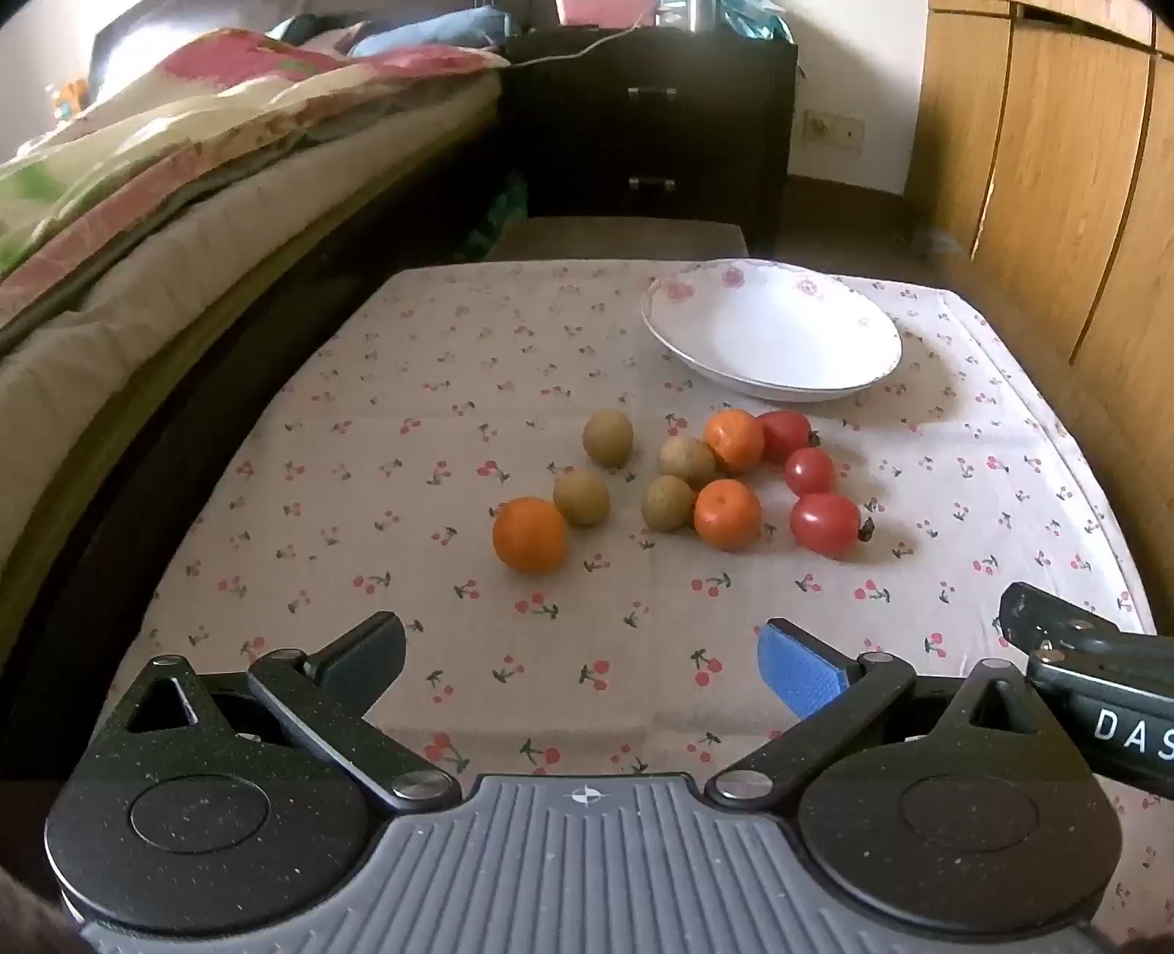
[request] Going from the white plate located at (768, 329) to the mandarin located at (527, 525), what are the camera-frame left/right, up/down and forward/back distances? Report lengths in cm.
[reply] left by 16.5 / down by 14.0 / back by 14.9
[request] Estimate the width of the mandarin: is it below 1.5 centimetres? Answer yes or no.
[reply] No.
